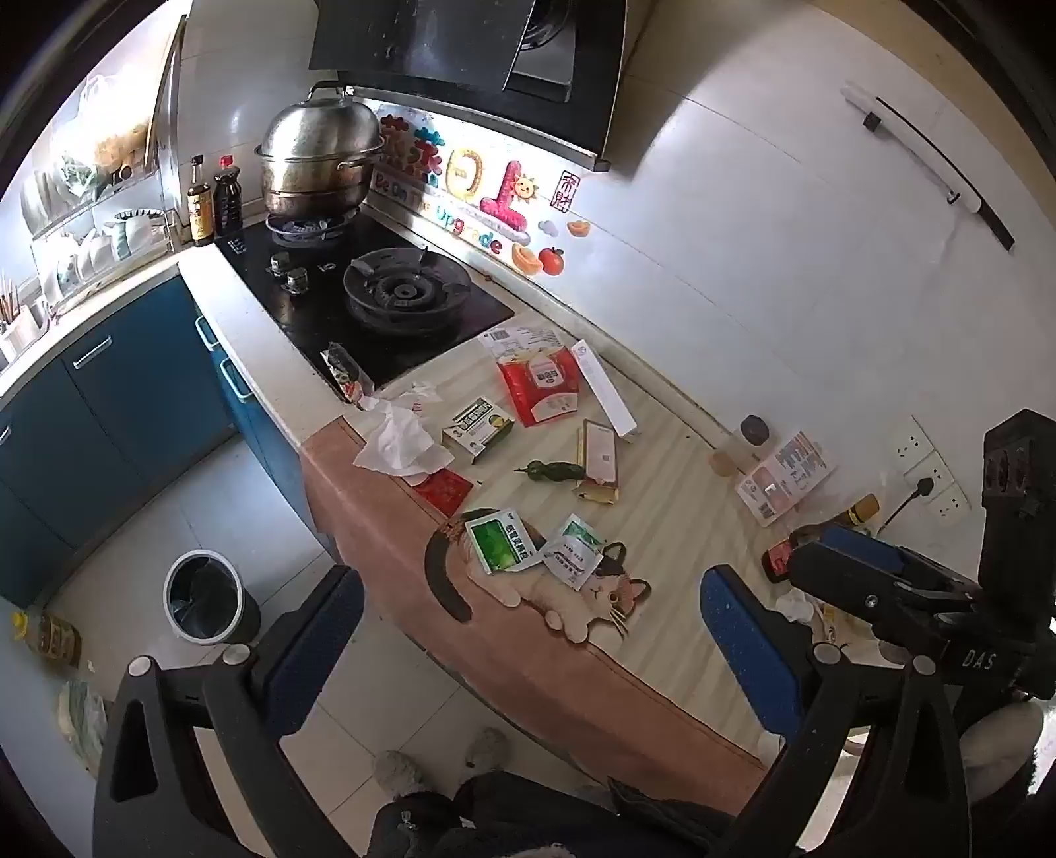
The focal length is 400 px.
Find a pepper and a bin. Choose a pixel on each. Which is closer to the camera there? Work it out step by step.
Pepper: pixel (552, 472), depth ~ 55.6 cm
Bin: pixel (205, 597), depth ~ 79.3 cm
Compare the depths: 55.6 < 79.3
Answer: pepper
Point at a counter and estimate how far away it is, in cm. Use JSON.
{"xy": [667, 528], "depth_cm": 57.4}
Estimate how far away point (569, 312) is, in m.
0.778
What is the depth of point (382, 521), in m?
0.434
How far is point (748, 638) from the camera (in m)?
0.080
